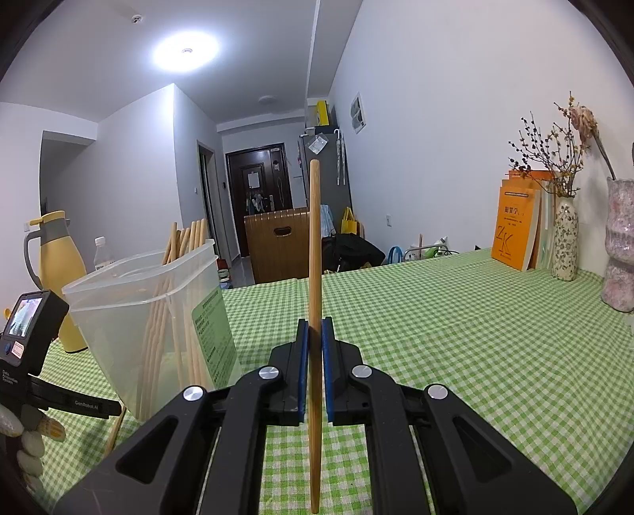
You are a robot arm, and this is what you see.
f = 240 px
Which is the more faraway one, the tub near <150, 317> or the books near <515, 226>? The books
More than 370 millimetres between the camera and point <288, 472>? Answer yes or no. No
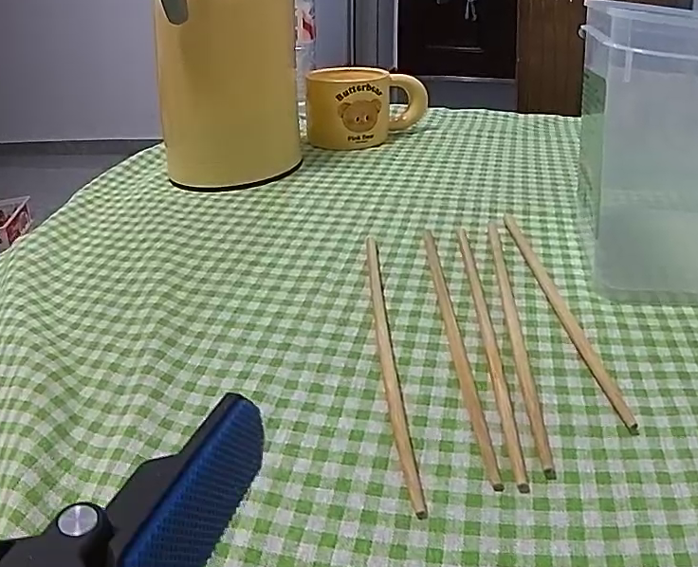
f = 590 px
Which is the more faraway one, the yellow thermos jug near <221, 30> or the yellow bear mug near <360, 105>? The yellow bear mug
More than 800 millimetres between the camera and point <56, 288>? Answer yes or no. No
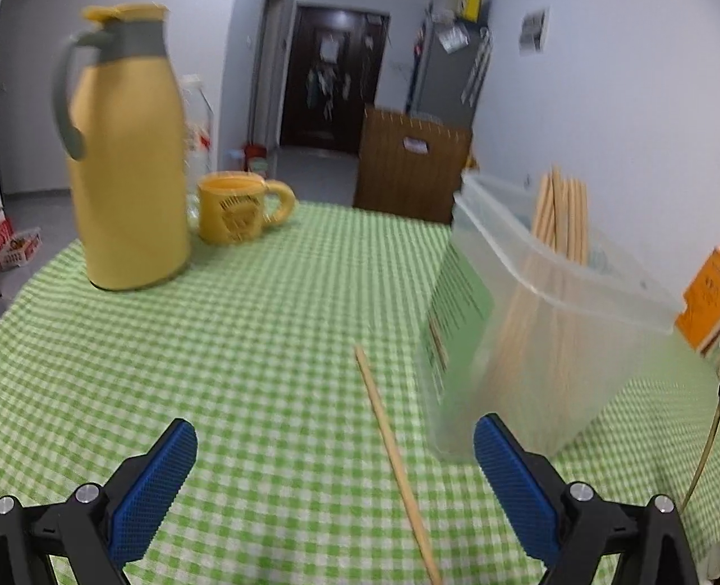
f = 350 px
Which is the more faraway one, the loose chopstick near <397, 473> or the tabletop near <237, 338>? The tabletop
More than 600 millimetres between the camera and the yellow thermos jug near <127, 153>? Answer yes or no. No
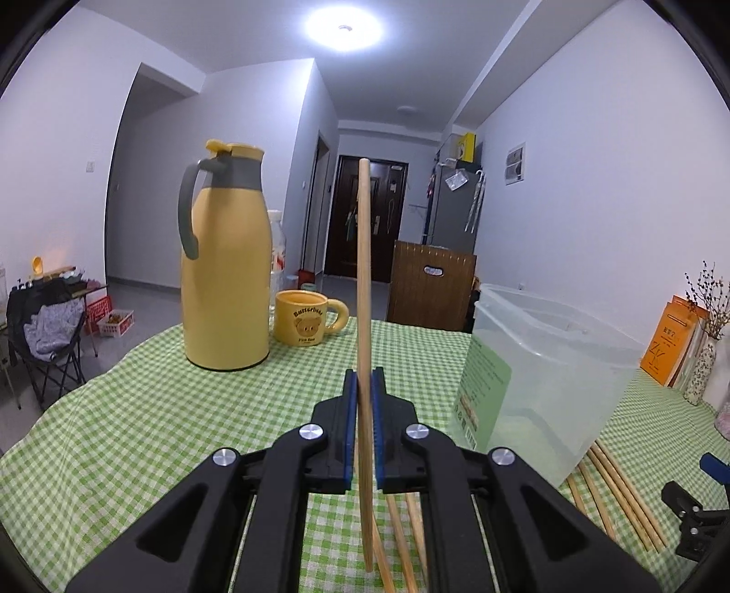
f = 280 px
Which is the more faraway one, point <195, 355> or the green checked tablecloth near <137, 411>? Point <195, 355>
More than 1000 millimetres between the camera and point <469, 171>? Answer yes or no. Yes
